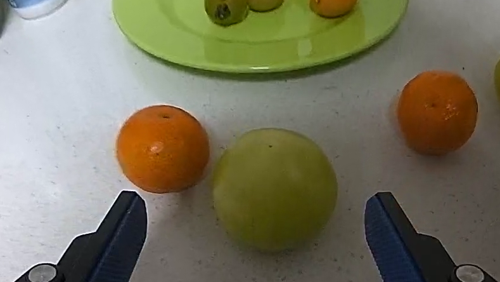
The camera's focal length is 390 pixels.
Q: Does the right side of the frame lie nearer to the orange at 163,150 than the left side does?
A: no
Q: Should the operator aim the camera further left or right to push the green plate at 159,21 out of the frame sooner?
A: right
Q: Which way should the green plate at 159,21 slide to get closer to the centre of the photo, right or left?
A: right
